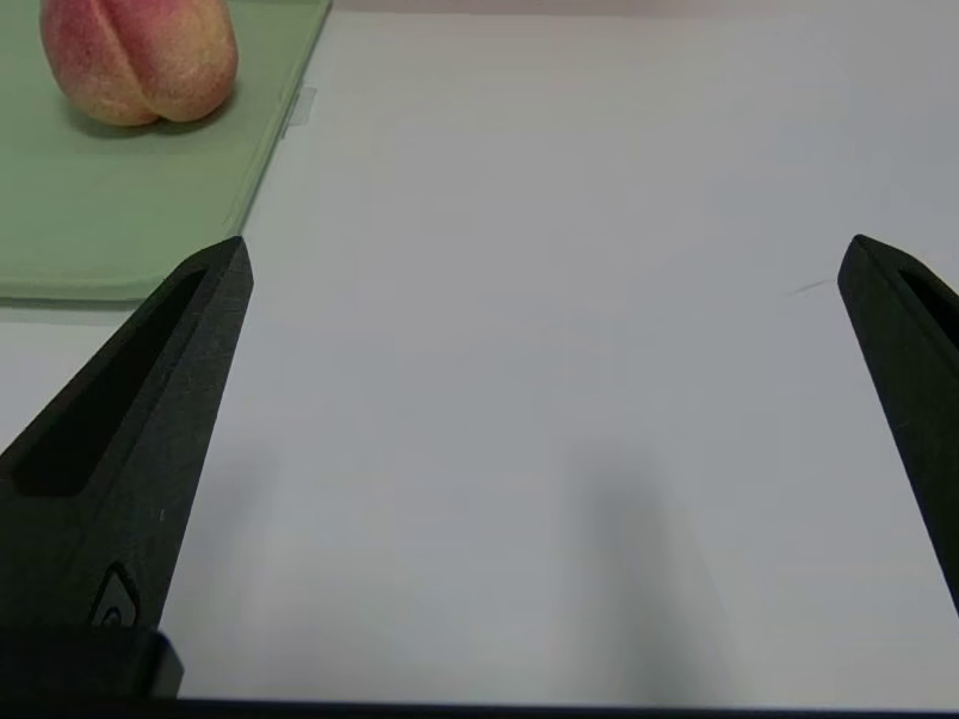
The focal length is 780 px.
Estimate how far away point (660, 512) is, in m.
0.205
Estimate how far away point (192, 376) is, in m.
0.095
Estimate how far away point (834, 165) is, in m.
0.322
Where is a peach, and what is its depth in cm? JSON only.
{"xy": [138, 37], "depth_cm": 28.5}
